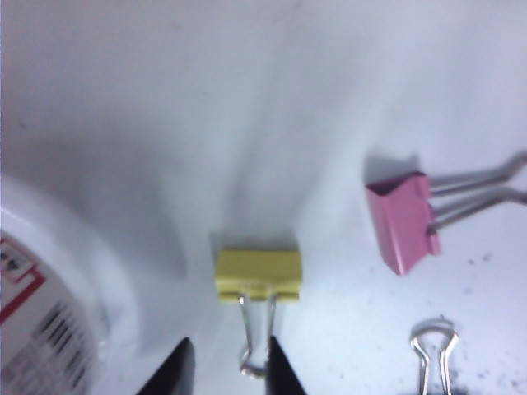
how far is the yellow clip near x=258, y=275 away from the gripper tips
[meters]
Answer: approximately 0.021 metres
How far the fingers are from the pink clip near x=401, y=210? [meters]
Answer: approximately 0.058 metres
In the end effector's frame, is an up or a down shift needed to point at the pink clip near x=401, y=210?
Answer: up
